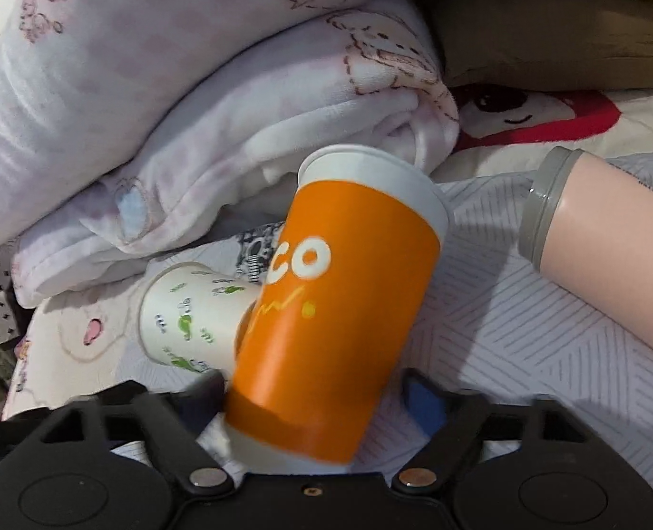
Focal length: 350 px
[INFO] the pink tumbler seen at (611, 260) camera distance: 4.0 in
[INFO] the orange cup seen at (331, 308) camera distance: 4.5 in
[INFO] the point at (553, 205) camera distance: 4.6 in
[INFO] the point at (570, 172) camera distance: 4.4 in
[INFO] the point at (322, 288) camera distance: 4.5 in
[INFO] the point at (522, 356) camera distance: 5.6 in
